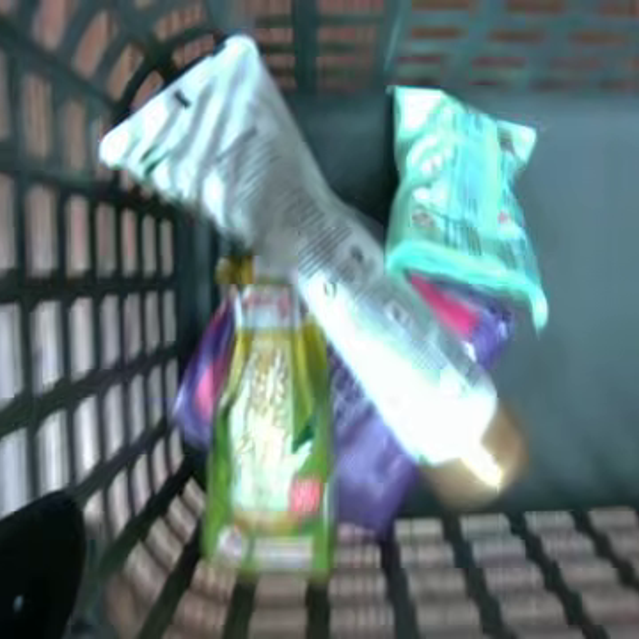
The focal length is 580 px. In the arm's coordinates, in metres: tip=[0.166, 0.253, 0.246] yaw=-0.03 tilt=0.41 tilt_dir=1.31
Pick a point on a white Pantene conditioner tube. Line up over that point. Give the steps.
White Pantene conditioner tube: at (210, 144)
Going straight down, the gripper lands at: (317, 366)
Offset right in the picture ~ -0.051 m
Offset up in the picture ~ 0.107 m
Picture right, in the arm's axes = (cos(yaw), sin(yaw)) = (cos(-0.03), sin(-0.03)) = (1.000, -0.030)
Picture up, in the arm's axes = (-sin(yaw), cos(yaw)) = (0.030, 1.000)
Move = offset right * picture right + offset up * picture up = -0.051 * (1.000, -0.030) + 0.107 * (0.030, 1.000) = (-0.048, 0.109) m
Target = tip + move = (0.166, 0.253) + (-0.048, 0.109) = (0.118, 0.362) m
Length of the move = sqrt((-0.048)**2 + 0.109**2) = 0.119 m
Lined up already (within 0.02 m)? 0.119 >= 0.02, so no
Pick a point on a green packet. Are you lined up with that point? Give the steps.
Green packet: at (270, 508)
Going straight down, the gripper lands at: (317, 366)
Offset right in the picture ~ -0.023 m
Offset up in the picture ~ -0.069 m
Picture right, in the arm's axes = (cos(yaw), sin(yaw)) = (cos(-0.03), sin(-0.03)) = (1.000, -0.030)
Picture up, in the arm's axes = (-sin(yaw), cos(yaw)) = (0.030, 1.000)
Move = offset right * picture right + offset up * picture up = -0.023 * (1.000, -0.030) + (-0.069) * (0.030, 1.000) = (-0.025, -0.068) m
Target = tip + move = (0.166, 0.253) + (-0.025, -0.068) = (0.141, 0.185) m
Length of the move = sqrt((-0.025)**2 + (-0.068)**2) = 0.072 m
Lined up (within 0.02 m)? 0.072 >= 0.02, so no
